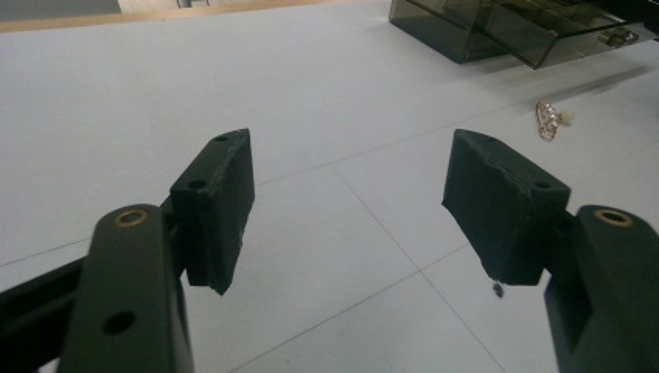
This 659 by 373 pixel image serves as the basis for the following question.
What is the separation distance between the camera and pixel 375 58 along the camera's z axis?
1.164ft

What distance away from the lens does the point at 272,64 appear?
1.070 feet

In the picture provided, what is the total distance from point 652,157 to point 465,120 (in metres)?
0.15

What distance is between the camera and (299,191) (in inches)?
8.17

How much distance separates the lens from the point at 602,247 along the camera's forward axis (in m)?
0.06

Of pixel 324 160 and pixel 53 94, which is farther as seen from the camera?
pixel 53 94

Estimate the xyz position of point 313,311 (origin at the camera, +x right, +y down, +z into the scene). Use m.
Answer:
(-0.008, 0.057, 0.154)

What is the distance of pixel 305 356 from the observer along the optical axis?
5.51 inches

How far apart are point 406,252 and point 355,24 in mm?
343

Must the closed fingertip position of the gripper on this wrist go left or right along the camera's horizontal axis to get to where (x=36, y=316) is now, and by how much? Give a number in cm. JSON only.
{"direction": "left", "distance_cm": 5.8}

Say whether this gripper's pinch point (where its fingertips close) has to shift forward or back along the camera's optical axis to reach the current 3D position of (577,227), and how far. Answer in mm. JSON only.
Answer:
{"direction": "back", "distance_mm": 36}

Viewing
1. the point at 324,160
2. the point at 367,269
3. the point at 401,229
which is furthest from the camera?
the point at 324,160

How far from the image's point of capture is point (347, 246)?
0.18m

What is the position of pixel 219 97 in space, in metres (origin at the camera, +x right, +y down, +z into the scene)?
(-0.090, -0.074, 0.277)

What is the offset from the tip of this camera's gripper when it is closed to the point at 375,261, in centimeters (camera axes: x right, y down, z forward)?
(1.9, 4.4, 6.9)

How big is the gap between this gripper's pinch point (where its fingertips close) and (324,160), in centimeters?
12.3

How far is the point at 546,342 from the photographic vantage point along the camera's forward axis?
0.502 ft

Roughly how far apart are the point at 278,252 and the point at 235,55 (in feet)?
0.78

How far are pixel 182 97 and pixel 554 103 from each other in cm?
33.5

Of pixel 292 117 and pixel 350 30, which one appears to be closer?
pixel 292 117

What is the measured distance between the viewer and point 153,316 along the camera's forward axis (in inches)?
2.04

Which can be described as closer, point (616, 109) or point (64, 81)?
point (64, 81)

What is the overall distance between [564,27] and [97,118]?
0.50 m

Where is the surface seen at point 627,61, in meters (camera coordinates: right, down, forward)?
(0.360, -0.152, 0.405)

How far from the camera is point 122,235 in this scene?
0.07 metres

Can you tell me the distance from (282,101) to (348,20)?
21.7cm

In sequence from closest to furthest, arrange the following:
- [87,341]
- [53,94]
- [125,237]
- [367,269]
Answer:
[87,341]
[125,237]
[367,269]
[53,94]
